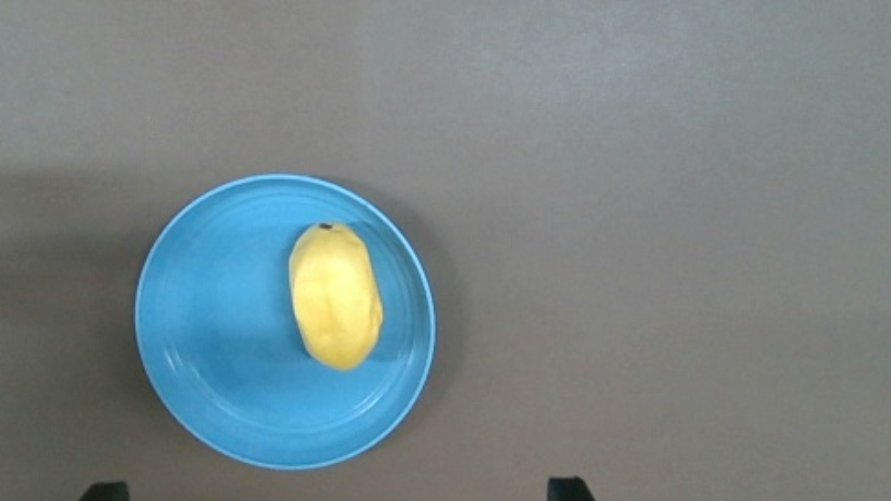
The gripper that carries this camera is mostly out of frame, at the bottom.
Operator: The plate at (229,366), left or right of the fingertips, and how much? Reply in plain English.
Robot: Around 9.4 cm left.
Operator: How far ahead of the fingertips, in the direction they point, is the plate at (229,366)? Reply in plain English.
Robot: I'd say 32.0 cm.
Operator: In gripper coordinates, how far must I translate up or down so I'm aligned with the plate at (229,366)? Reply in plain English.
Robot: Go 6.7 cm down.
